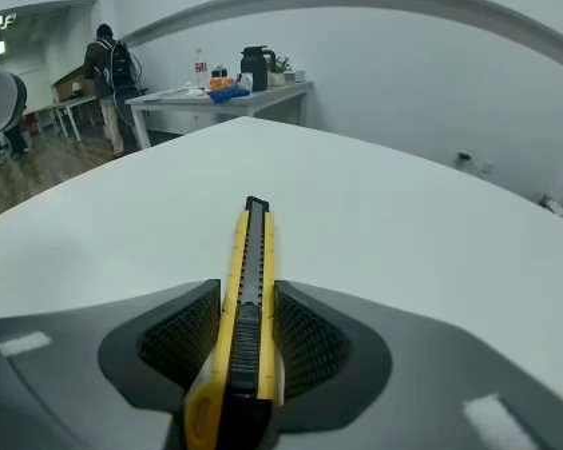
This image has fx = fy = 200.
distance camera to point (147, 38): 147.6 centimeters
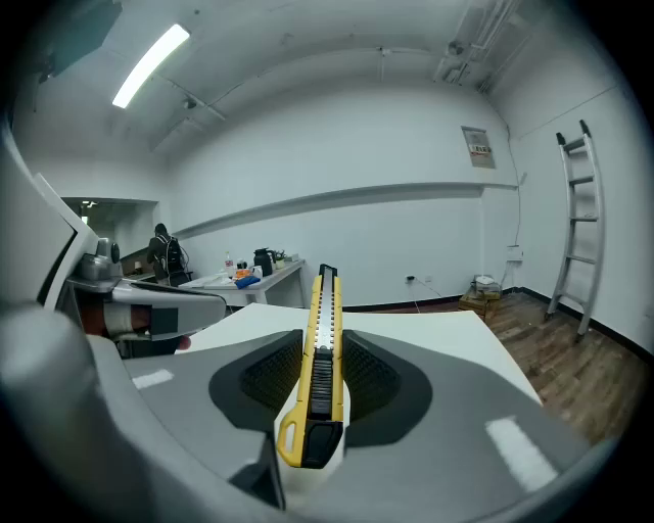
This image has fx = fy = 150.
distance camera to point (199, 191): 198.8 centimeters
